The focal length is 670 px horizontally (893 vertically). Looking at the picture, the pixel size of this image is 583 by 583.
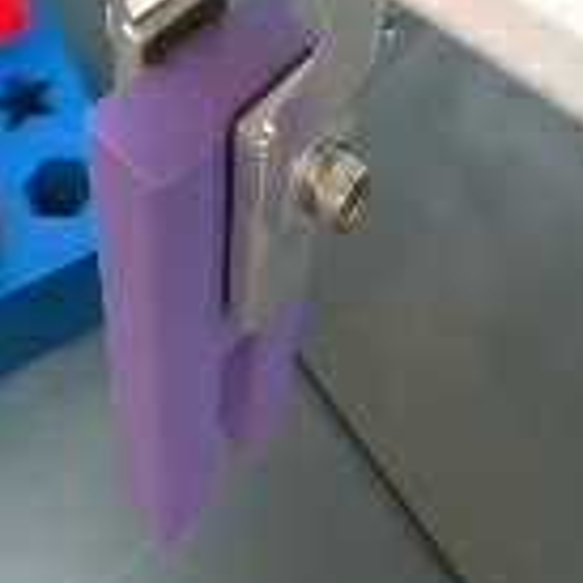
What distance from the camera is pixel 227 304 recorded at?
0.483 feet

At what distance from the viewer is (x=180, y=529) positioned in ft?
0.599

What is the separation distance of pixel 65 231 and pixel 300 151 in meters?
0.285

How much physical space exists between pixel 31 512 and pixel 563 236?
28.8 centimetres

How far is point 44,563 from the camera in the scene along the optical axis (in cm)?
32.6

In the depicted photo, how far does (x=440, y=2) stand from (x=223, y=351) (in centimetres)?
8.9

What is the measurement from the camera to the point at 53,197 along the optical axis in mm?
413

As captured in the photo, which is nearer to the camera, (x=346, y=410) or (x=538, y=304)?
(x=538, y=304)

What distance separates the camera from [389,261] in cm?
38.1

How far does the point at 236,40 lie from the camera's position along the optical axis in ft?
0.441

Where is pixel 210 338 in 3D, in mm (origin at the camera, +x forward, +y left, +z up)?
(148, 18, -8)

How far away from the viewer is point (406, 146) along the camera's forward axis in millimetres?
380

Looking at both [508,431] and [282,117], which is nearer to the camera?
[282,117]

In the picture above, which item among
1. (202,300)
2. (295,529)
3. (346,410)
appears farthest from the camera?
(346,410)

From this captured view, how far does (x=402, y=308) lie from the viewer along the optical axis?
14.76 inches

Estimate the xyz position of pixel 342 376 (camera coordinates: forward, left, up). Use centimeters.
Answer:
(39.0, -2.8, -3.7)

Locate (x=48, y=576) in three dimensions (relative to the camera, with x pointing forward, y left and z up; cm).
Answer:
(32.3, 12.5, -11.1)

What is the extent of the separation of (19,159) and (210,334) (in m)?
0.301

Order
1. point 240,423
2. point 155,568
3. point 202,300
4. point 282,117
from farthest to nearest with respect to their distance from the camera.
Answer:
point 155,568, point 240,423, point 202,300, point 282,117

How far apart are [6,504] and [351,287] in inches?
8.42

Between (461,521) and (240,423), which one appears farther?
(461,521)

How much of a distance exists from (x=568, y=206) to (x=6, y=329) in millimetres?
294

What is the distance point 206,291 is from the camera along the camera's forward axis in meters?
0.139
